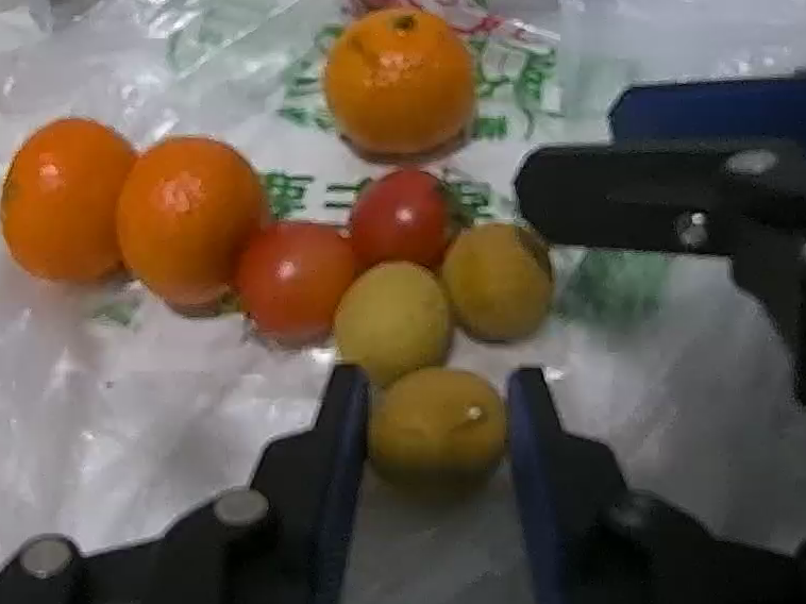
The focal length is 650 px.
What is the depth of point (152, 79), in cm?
20.0
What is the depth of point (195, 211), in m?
0.136
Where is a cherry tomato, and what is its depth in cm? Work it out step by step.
Location: (298, 269)
Edge pixels: (265, 336), (318, 224)
Span in pixels = sqrt((318 - 265)^2 + (336 - 224)^2) = 124 px
Actual span ≈ 2.7 cm
Depth = focal length * actual span / span in pixels = 650 * 2.7 / 124 = 14.2 cm
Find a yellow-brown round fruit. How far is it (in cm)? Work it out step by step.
Location: (499, 273)
Edge pixels: (498, 223), (498, 341)
Span in pixels = 341 - 223 = 118 px
Actual span ≈ 2.5 cm
Depth = focal length * actual span / span in pixels = 650 * 2.5 / 118 = 13.8 cm
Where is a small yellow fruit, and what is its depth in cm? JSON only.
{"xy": [439, 428], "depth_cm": 10.6}
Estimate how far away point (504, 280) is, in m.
0.134
